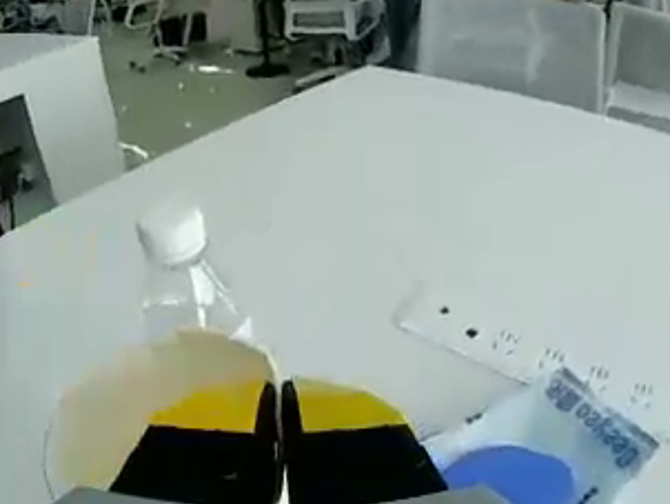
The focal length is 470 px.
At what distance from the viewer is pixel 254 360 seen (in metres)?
0.130

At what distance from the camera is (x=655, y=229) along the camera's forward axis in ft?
1.558

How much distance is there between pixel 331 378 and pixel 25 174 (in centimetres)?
230.2

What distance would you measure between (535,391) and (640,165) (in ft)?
1.571

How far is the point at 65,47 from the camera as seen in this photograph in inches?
61.64

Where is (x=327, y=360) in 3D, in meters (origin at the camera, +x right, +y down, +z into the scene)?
(-0.004, 0.087, 0.370)

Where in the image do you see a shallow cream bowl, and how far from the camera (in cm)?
[147,396], 12.6 cm

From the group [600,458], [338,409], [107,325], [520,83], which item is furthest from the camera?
[520,83]

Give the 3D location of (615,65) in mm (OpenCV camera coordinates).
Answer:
(960, -559, 1278)

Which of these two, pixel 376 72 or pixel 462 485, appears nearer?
pixel 462 485

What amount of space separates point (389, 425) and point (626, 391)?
0.323m

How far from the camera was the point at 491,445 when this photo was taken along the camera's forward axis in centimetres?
28.3

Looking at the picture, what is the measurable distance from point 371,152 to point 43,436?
541 mm

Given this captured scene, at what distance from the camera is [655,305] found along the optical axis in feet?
1.255

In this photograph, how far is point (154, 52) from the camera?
4.253 meters

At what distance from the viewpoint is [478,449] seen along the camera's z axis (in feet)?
0.925

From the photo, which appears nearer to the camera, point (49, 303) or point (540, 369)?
point (540, 369)

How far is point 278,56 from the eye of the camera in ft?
12.744
